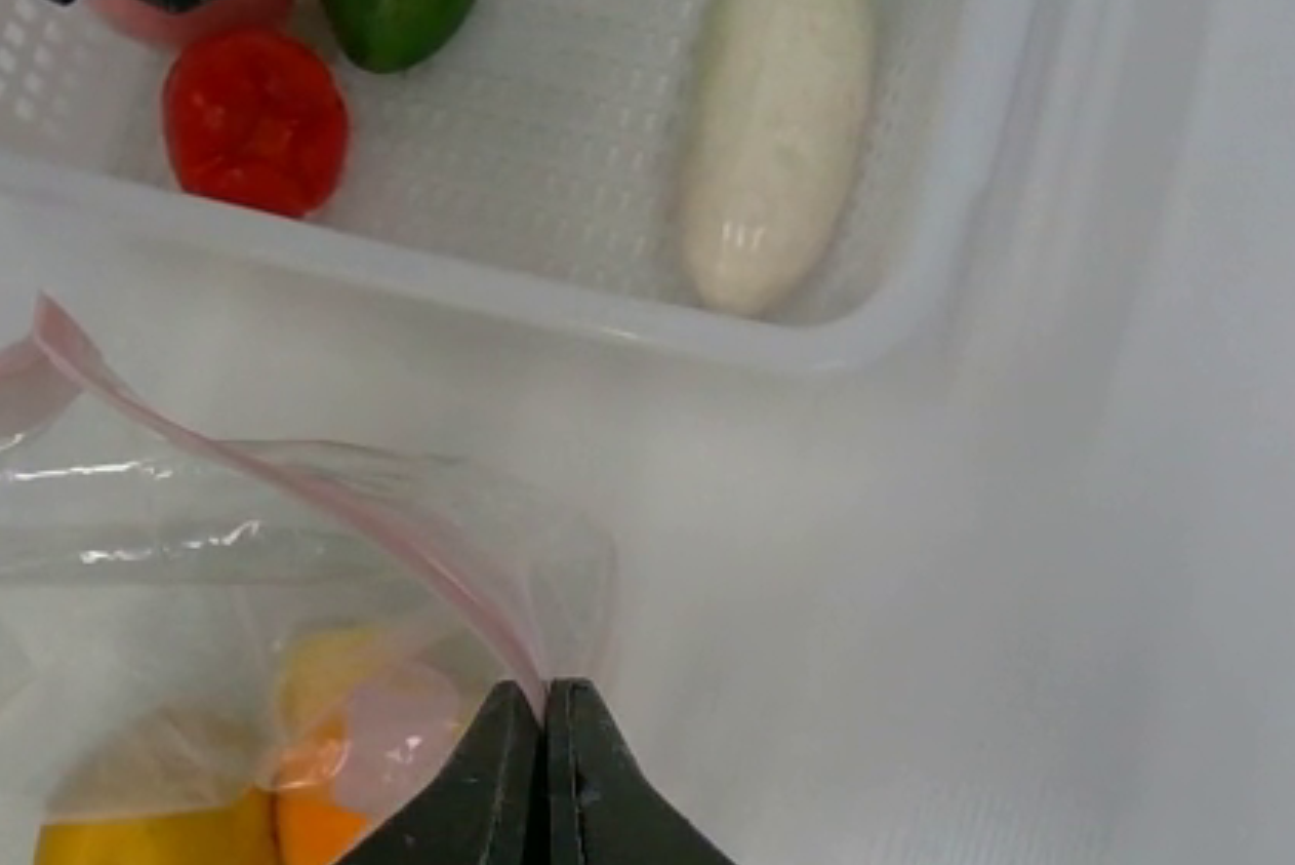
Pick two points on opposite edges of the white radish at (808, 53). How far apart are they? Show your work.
Real span ≈ 5.4 cm
Endpoints: (703, 36), (870, 64)
Span in the image = √((870 - 703)² + (64 - 36)²) = 169 px
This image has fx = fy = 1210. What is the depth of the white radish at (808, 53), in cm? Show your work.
Distance from the camera = focal length × real span / span in the image = 1210 × 5.4 / 169 = 38.7 cm
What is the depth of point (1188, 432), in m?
0.394
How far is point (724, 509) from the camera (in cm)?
40.5
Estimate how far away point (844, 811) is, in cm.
38.1
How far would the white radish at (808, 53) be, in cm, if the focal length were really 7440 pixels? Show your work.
Distance from the camera = focal length × real span / span in the image = 7440 × 5.4 / 169 = 237.7 cm
